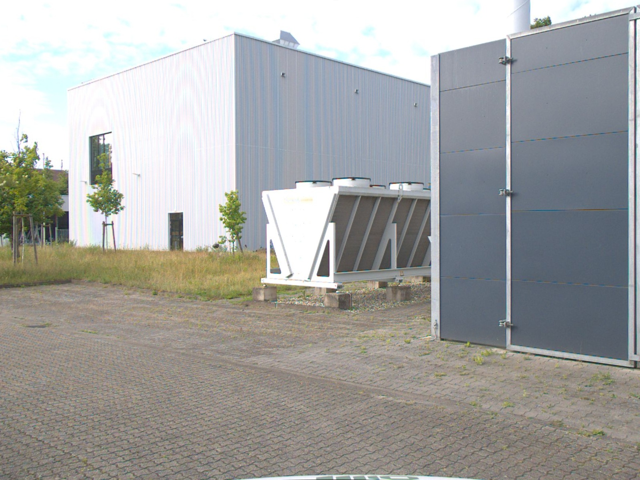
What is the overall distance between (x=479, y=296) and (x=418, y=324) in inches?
101

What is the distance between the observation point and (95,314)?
14.3 metres

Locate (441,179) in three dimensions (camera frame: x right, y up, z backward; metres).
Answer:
(1.66, 0.78, -8.75)

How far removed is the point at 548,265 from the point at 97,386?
5342mm

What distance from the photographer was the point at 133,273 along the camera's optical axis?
20.7 metres

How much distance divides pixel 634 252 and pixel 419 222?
29.0 feet

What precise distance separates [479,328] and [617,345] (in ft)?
5.99

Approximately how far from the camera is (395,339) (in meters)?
9.15

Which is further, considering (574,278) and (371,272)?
(371,272)

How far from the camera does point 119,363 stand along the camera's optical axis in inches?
339

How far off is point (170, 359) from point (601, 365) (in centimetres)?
539

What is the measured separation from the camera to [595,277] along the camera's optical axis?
7.17 metres

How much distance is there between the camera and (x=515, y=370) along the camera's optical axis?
277 inches

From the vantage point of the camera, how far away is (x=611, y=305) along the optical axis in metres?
7.06

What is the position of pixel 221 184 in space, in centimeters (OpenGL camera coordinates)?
(-681, 366, -4493)

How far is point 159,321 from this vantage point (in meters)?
12.9

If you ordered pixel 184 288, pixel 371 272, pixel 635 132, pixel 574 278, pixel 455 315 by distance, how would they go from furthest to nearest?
1. pixel 184 288
2. pixel 371 272
3. pixel 455 315
4. pixel 574 278
5. pixel 635 132

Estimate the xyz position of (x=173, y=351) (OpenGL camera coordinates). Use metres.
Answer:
(-2.12, -1.55, -9.44)

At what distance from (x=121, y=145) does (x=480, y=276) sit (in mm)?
50576

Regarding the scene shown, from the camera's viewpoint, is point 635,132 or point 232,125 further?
point 232,125

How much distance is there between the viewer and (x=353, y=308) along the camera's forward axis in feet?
43.4

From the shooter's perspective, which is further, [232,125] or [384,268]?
[232,125]

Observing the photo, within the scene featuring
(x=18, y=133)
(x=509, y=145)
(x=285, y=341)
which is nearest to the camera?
(x=509, y=145)
